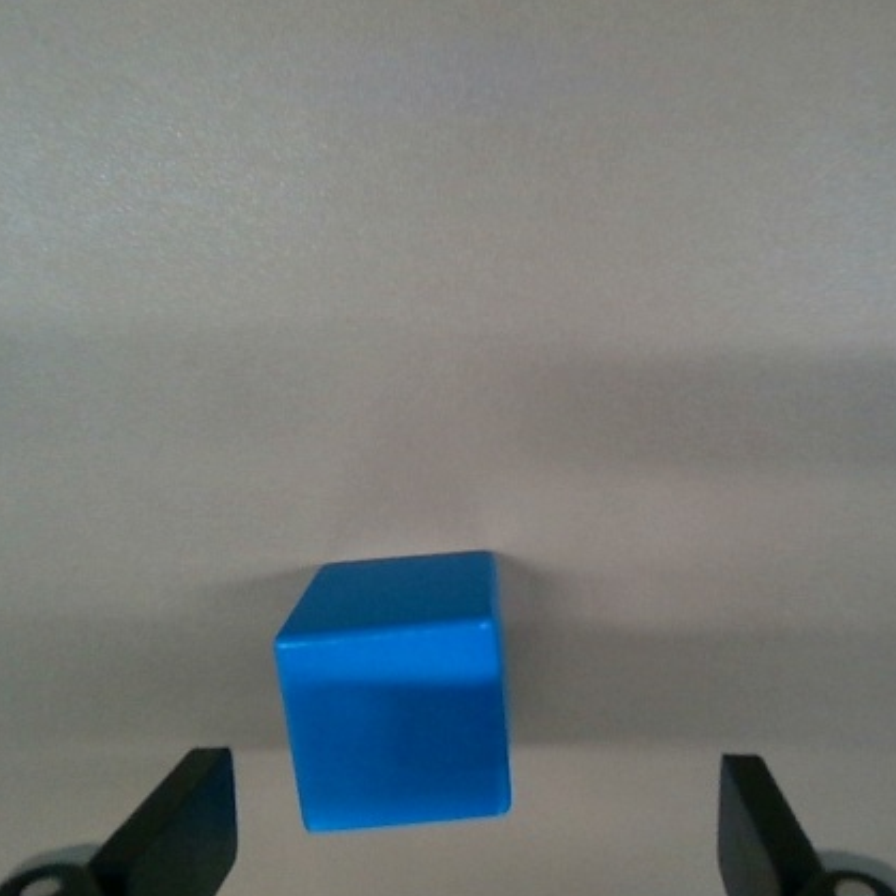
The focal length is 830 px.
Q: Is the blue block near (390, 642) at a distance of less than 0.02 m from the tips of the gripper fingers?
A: no
